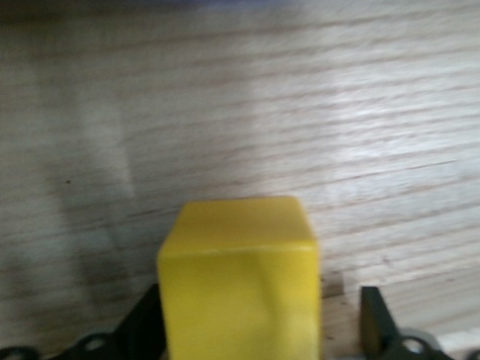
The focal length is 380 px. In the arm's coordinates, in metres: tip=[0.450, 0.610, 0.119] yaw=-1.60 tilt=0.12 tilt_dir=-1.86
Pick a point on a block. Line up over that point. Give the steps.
Block: pixel (240, 290)
Spot straight below the gripper: (269, 301)
Error right in the image ≈ -0.011 m
Error up in the image ≈ 0.027 m
Image right, in the arm's axes = (cos(yaw), sin(yaw)) = (cos(-1.60), sin(-1.60)) = (-0.029, -1.000)
Image up, in the arm's axes = (-sin(yaw), cos(yaw)) = (1.000, -0.029)
Move = error right * image right + error up * image up = -0.011 * (-0.029, -1.000) + 0.027 * (1.000, -0.029) = (0.027, 0.010) m
Target = tip + move = (0.450, 0.610) + (0.027, 0.010) = (0.477, 0.620) m
Length of the move = sqrt(0.027^2 + 0.010^2) = 0.029 m
Lined up already (within 0.02 m)? 0.029 >= 0.02, so no
